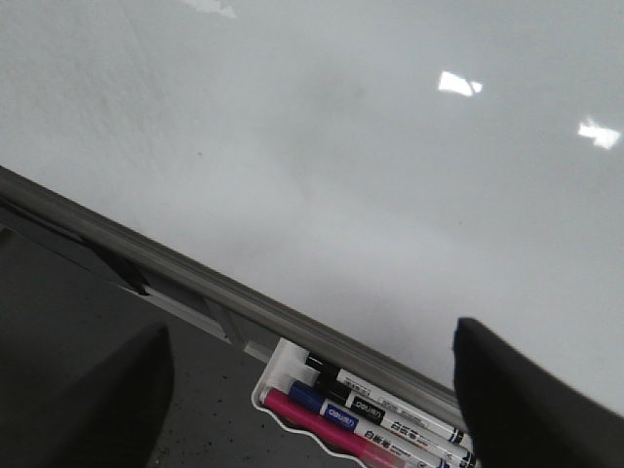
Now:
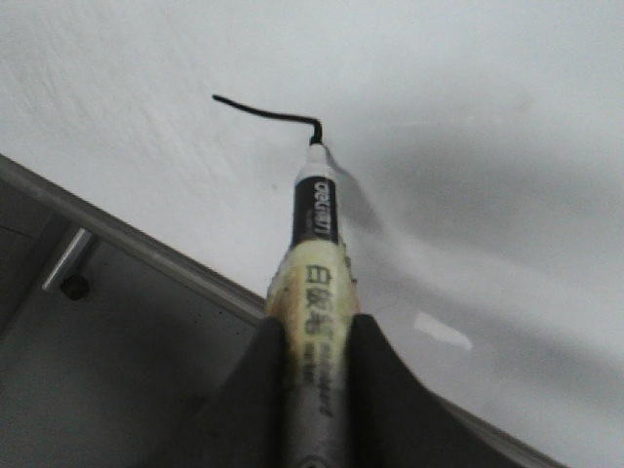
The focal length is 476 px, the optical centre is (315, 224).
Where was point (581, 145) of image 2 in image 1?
[389, 123]
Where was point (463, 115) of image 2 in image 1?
[328, 104]
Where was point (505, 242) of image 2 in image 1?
[352, 188]
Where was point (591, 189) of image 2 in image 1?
[395, 150]
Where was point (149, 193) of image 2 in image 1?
[93, 167]
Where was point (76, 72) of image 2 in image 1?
[49, 66]
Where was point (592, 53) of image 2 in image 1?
[391, 70]
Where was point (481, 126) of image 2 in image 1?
[338, 111]
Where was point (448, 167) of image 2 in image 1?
[319, 138]
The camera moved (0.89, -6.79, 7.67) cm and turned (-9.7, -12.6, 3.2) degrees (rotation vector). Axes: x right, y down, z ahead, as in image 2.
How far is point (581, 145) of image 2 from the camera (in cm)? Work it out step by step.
Same point in image 1: (389, 123)
Lens distortion: small
Without the rotation = (389, 123) rotated by (9.7, 12.6, -3.2) degrees = (501, 17)
Shift in y = 17 − 145 = -128 px
Pixels from centre = 17 − 224 = -207 px
Depth = (focal length × move down − pixels from centre × move ahead) / shift = (476 × (-6.79) − (-207) × 7.67) / (-128) = (-3232.04 − (-1587.69)) / (-128) = -1644.35 / (-128) = 12.8 cm
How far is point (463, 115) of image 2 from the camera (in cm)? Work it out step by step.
Same point in image 1: (328, 104)
Lens distortion: small
Without the rotation = (328, 104) rotated by (9.7, 12.6, -3.2) degrees = (430, 4)
Shift in y = 4 − 115 = -111 px
Pixels from centre = 4 − 224 = -220 px
Depth = (focal length × move down − pixels from centre × move ahead) / shift = (476 × (-6.79) − (-220) × 7.67) / (-111) = (-3232.04 − (-1687.4)) / (-111) = -1544.64 / (-111) = 13.9 cm
